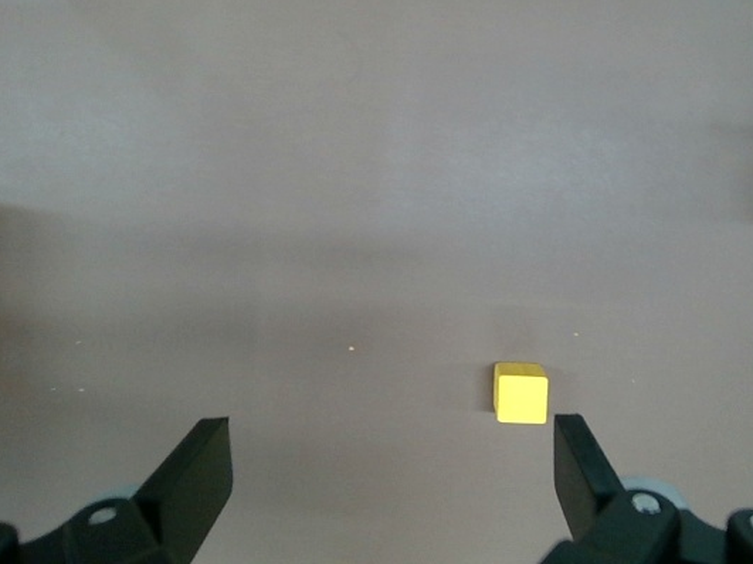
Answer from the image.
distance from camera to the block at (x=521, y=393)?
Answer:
Depth: 21.9 inches.
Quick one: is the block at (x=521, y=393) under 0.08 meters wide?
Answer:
Yes.
